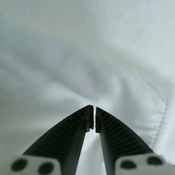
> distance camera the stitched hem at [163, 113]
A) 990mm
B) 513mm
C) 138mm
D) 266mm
C) 138mm
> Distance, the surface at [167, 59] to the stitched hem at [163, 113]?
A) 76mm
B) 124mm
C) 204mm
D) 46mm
D) 46mm
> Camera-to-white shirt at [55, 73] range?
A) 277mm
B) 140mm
B) 140mm
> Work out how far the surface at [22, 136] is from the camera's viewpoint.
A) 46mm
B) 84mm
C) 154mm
C) 154mm
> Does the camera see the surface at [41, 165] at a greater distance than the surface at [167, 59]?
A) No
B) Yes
A) No
